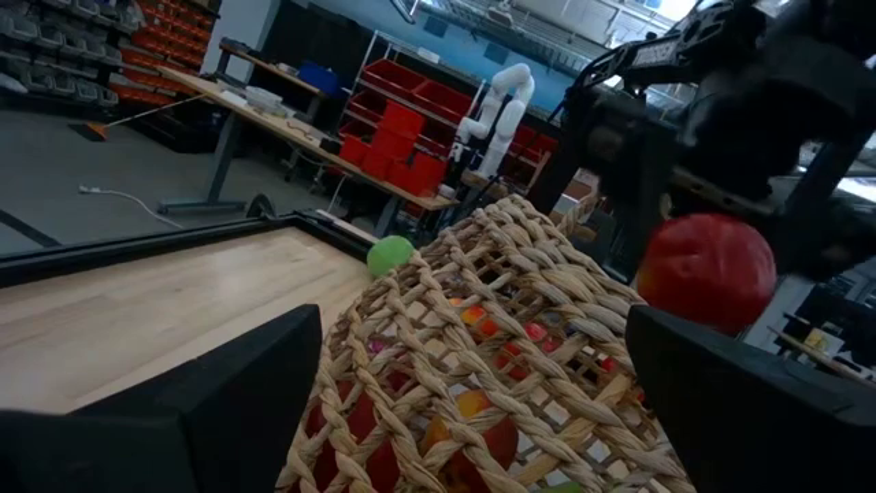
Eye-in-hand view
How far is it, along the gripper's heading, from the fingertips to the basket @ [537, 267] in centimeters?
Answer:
7.8 centimetres.
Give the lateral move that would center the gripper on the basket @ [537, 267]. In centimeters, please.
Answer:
3.0 centimetres right.
